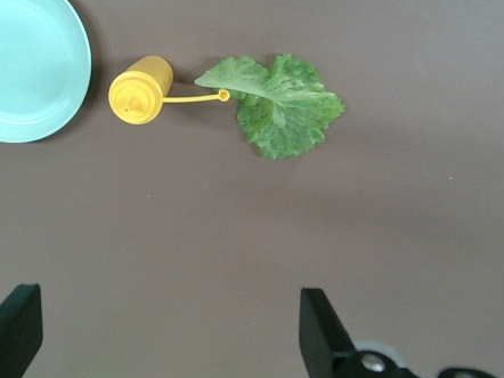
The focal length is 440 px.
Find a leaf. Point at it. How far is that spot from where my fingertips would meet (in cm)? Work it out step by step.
Where the fingertips would meet: at (174, 297), depth ≈ 16.4 cm
Leaf: at (285, 112), depth ≈ 51.0 cm
Ahead = object depth − fingertip depth = 51.0 − 16.4 = 34.6 cm
Right of the fingertips ≈ 10.5 cm
Down from the fingertips ≈ -8.8 cm
Distance = √(ahead² + right² + down²) = √(34.6² + 10.5² + (-8.8)²) = 37.2 cm
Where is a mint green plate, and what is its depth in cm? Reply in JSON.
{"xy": [3, 55], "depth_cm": 51.3}
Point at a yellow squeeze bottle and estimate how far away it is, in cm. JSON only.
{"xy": [138, 91], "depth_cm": 37.5}
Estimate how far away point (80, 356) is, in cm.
63.9
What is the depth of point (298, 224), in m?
0.570
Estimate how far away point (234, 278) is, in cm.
59.4
